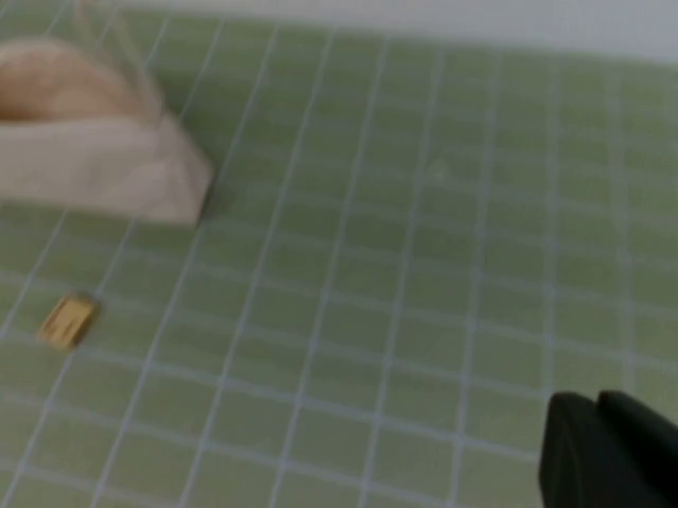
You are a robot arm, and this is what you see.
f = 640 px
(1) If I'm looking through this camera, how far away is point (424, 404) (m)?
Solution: 0.390m
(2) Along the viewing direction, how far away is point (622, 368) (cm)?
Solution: 40.4cm
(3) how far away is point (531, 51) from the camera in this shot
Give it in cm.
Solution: 56.8cm
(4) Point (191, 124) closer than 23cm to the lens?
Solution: no
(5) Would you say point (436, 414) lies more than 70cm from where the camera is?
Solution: no
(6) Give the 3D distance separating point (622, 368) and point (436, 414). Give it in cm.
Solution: 12.2cm
